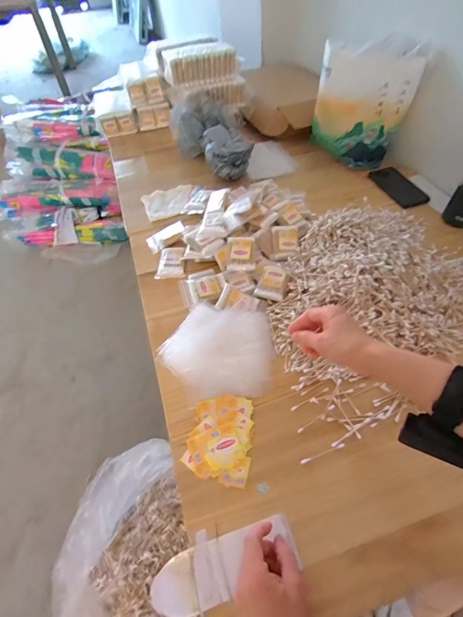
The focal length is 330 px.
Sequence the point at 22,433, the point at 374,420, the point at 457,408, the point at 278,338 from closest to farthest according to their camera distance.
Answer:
1. the point at 457,408
2. the point at 374,420
3. the point at 278,338
4. the point at 22,433

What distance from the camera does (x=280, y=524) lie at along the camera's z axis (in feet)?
1.38

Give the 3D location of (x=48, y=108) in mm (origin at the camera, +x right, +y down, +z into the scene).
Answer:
(-848, -930, 1528)

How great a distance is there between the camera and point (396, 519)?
1.889 feet

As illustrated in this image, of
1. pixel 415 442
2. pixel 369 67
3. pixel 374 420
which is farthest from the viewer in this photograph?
pixel 369 67

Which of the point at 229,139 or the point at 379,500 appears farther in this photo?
the point at 229,139

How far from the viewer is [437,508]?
55.7cm

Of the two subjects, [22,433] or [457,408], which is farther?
[22,433]

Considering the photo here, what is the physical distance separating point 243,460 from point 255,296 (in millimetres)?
287

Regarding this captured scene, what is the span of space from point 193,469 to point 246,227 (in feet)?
1.60

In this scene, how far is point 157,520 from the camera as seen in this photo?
0.75 m

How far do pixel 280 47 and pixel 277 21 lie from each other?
0.07 metres

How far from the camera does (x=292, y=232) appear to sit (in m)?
0.68

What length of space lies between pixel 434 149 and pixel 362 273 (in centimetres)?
43.0

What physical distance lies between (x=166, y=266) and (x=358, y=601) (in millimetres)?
601

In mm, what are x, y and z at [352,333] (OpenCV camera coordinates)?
(142, 30, 387)

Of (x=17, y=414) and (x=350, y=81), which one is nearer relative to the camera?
(x=350, y=81)

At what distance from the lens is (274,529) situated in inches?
16.38

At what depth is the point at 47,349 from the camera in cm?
116.8

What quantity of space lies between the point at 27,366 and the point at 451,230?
1303mm

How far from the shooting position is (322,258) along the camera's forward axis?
1.988 feet

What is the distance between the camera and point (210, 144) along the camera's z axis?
0.81 m

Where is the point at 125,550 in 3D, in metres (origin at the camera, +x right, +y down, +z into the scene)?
(-0.233, 0.533, 0.724)
